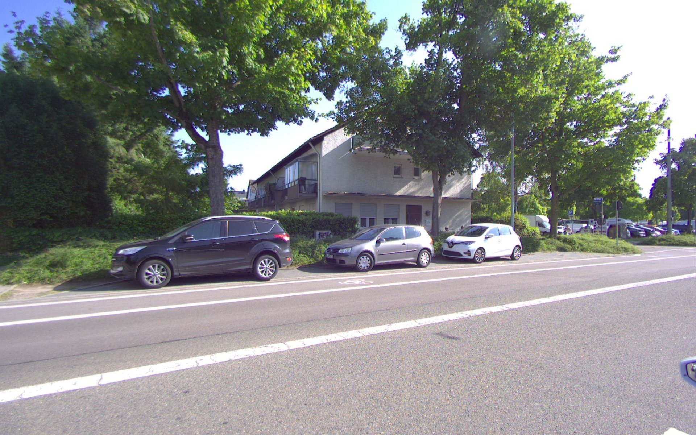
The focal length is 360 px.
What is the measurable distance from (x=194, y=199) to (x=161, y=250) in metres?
8.11

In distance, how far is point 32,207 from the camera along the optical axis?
12.0 m

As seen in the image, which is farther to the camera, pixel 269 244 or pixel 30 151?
pixel 30 151

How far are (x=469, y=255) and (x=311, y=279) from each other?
25.0ft

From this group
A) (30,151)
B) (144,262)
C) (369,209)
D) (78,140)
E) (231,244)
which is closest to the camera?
(144,262)

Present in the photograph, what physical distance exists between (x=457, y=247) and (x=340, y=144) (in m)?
11.9

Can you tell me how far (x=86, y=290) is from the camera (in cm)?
799

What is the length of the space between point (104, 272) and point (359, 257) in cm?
713

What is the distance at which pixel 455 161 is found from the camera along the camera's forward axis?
53.8 feet

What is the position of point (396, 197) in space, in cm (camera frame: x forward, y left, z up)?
(2516, -325, 156)

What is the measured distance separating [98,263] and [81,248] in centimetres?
66

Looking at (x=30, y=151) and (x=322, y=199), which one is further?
(x=322, y=199)

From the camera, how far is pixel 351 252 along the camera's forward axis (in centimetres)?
1131

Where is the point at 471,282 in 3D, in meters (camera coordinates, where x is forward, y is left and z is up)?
(8.63, -2.91, -1.45)

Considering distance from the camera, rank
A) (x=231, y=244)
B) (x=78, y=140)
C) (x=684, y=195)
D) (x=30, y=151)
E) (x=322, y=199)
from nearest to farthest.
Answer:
(x=231, y=244), (x=30, y=151), (x=78, y=140), (x=322, y=199), (x=684, y=195)

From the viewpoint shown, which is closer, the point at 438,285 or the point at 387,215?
the point at 438,285

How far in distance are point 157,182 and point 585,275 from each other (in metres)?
15.7

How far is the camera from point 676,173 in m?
31.1

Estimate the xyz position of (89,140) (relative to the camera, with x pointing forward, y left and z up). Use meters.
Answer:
(13.93, 10.18, 3.00)

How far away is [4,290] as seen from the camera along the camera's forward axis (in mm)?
7614

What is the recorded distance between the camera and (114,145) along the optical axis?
936 inches

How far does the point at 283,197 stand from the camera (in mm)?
27667

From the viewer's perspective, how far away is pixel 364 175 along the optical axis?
24171 mm
